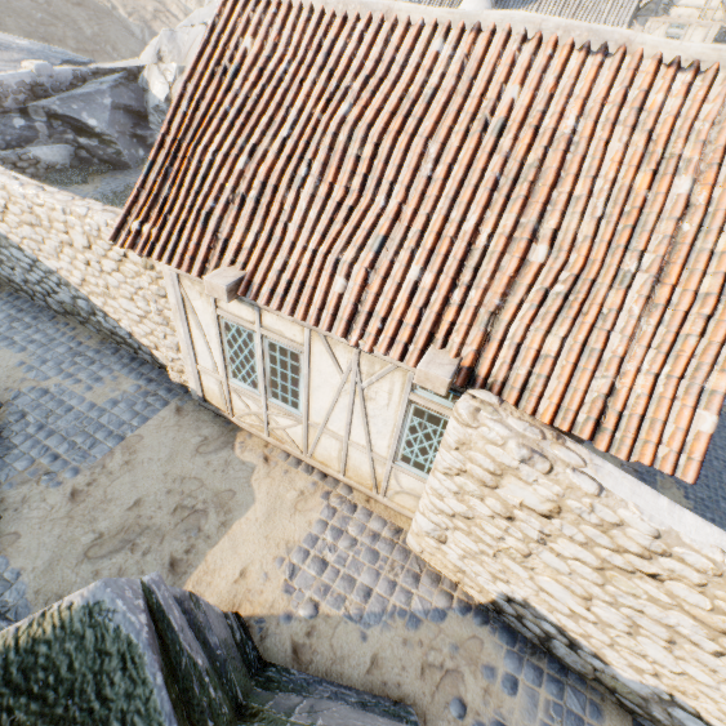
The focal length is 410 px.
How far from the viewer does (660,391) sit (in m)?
3.99

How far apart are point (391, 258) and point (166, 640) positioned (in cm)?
417

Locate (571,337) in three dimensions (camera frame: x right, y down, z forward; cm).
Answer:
(216, -27, 427)

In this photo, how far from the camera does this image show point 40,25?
37840 mm

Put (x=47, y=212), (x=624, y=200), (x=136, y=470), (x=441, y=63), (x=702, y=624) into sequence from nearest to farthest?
1. (x=702, y=624)
2. (x=624, y=200)
3. (x=441, y=63)
4. (x=136, y=470)
5. (x=47, y=212)

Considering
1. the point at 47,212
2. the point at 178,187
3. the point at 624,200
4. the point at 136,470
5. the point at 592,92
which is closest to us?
the point at 624,200

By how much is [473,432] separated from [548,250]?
213cm

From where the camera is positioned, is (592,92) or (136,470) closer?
(592,92)

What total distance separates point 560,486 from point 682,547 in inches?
38.5

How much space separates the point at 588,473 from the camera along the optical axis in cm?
376

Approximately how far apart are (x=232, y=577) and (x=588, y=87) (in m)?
7.39

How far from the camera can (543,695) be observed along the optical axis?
16.3ft

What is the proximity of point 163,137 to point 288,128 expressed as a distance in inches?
80.0

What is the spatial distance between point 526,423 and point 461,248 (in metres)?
2.04

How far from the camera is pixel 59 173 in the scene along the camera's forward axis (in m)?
15.0

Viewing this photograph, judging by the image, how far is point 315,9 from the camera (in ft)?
18.8

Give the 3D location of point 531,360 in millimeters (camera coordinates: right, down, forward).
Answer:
(1757, -31, 4286)

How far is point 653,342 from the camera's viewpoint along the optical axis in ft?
13.4

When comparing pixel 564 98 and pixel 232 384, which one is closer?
pixel 564 98

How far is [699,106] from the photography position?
4235 millimetres

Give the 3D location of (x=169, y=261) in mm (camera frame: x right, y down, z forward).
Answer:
(-2681, -1418, 5707)

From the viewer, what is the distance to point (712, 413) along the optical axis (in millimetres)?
3814

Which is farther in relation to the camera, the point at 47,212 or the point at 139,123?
the point at 139,123
